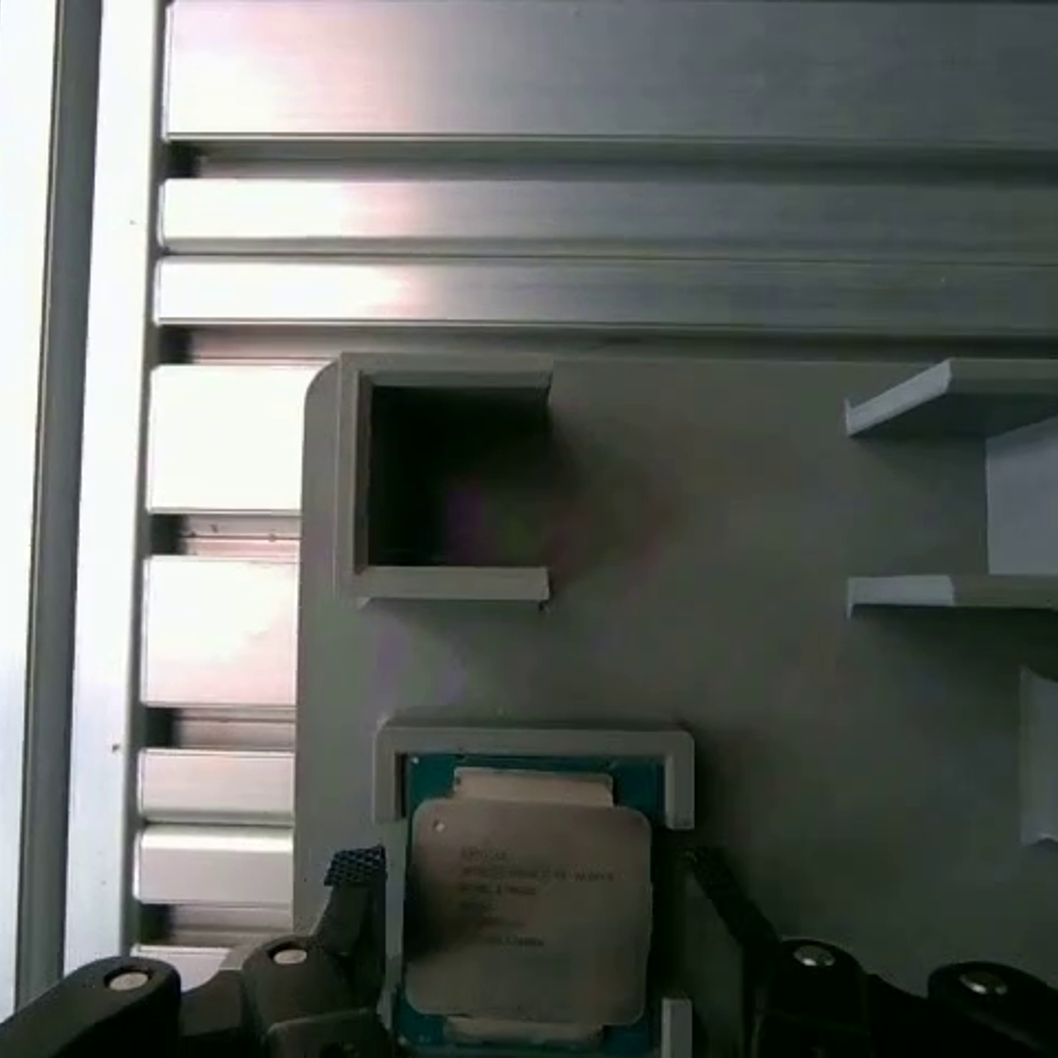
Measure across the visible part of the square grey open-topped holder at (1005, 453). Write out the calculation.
Actual size ≈ 3.8 cm
Endpoints: (1005, 362), (1007, 606)
Size in pixels = √((1007 − 1005)² + (606 − 362)²) = 244 px
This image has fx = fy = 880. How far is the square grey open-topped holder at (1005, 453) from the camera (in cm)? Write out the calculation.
Distance = focal length × actual size / size in pixels = 880 × 3.8 / 244 = 13.7 cm
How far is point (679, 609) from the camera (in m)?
0.171
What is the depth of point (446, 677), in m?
0.172
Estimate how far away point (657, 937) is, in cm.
16.0
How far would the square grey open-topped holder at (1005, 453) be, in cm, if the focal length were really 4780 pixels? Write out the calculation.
Distance = focal length × actual size / size in pixels = 4780 × 3.8 / 244 = 74.4 cm
